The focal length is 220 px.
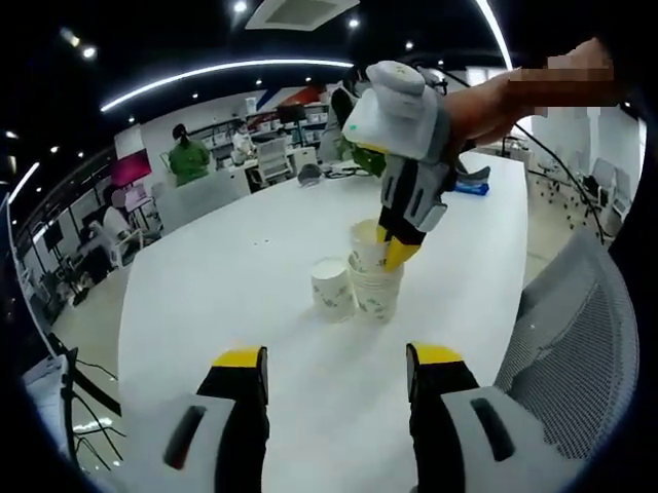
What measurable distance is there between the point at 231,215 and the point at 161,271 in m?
0.410

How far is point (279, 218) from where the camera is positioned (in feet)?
2.436

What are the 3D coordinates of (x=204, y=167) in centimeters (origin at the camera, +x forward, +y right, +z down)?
(195.0, -141.0, -85.2)

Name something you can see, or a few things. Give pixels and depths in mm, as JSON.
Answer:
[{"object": "single cup", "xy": [330, 289], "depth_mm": 299}, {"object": "top leaf-printed white paper cup", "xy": [366, 234], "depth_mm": 280}]

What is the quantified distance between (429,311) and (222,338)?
350 millimetres

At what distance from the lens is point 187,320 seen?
359 mm

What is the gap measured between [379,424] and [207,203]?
44.79 inches

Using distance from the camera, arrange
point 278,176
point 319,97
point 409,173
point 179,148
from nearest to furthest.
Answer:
point 409,173, point 179,148, point 278,176, point 319,97

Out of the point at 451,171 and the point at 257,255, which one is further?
the point at 257,255

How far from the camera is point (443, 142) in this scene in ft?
0.477

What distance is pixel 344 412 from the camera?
0.201 m

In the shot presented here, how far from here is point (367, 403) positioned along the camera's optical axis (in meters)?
0.208

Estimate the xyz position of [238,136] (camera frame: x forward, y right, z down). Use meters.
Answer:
(3.222, -1.693, -1.949)

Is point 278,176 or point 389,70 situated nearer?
point 389,70

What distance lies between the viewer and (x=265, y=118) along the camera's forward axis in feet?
14.582

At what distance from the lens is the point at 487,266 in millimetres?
363

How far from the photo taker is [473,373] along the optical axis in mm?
201

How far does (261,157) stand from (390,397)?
2.974 metres
